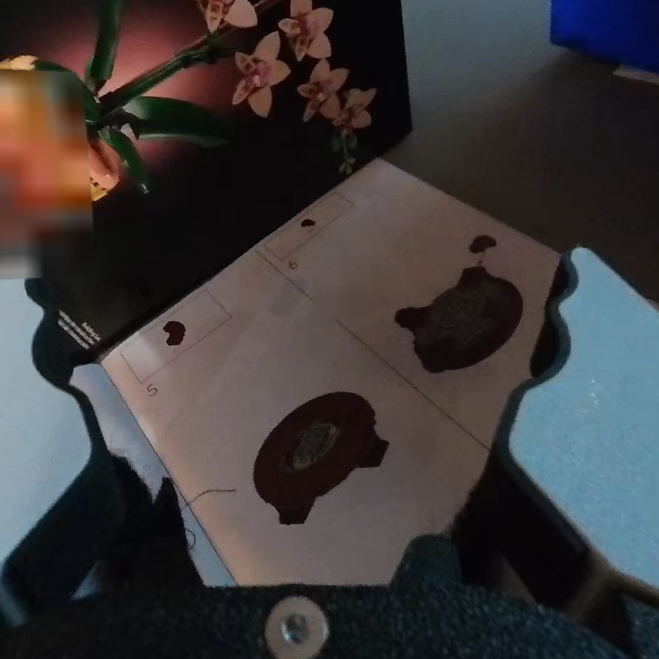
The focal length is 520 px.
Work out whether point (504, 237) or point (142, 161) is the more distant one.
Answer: Point (504, 237)
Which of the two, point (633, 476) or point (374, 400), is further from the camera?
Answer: Point (374, 400)
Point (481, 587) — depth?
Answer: Approximately 18.8 centimetres
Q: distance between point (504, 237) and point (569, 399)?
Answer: Approximately 19.3 centimetres
